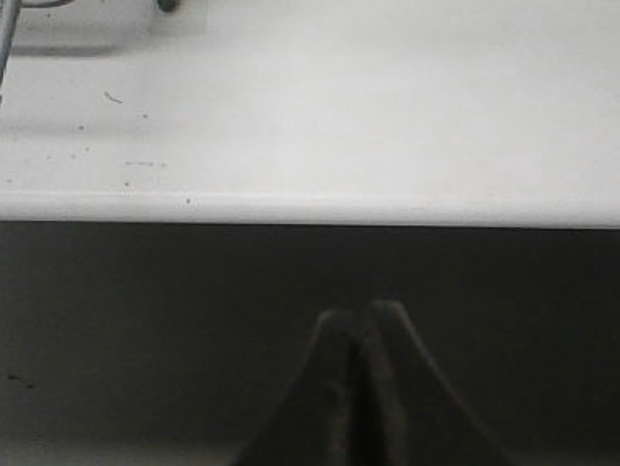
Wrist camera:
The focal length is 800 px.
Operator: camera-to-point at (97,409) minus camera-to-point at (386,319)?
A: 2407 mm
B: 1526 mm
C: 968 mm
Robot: C
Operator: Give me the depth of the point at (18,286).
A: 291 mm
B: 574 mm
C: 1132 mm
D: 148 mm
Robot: C
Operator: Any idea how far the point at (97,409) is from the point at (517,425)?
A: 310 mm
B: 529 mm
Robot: B
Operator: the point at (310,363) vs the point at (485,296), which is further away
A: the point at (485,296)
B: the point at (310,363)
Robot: A
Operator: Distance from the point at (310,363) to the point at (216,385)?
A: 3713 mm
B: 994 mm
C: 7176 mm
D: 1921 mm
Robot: B
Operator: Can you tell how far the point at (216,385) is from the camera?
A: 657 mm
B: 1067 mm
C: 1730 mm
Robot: B
